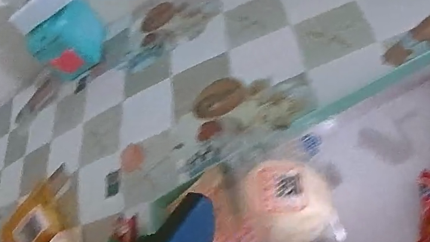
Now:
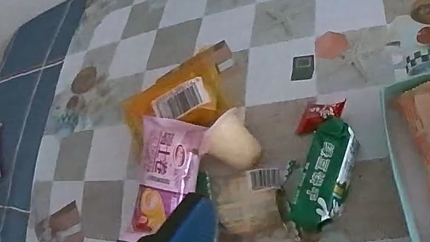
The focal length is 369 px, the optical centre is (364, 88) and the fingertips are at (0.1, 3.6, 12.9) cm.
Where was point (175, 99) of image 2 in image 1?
[26, 227]
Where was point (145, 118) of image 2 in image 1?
out of view
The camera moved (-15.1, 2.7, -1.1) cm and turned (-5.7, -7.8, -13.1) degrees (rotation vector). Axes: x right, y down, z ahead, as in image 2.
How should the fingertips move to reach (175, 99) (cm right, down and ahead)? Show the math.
Same point in image 1: (26, 227)
Lens distortion: too large to triangulate
Estimated depth ≈ 28.3 cm
Right of the camera ≈ -16.0 cm
Down from the camera ≈ 0.9 cm
Offset = (right, down, depth) - fingertips = (-16.0, 0.9, 28.3) - (0.1, 3.6, 12.9) = (-16.1, -2.7, 15.4) cm
Is that point where the fingertips would close? no
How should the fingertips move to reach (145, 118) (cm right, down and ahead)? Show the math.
Same point in image 1: out of view, so can't triangulate
Estimated depth ≈ 26.7 cm
Right of the camera ≈ -18.2 cm
Down from the camera ≈ 2.5 cm
Offset = (right, down, depth) - fingertips = (-18.2, 2.5, 26.7) - (0.1, 3.6, 12.9) = (-18.3, -1.1, 13.8) cm
Is that point where the fingertips would close? no
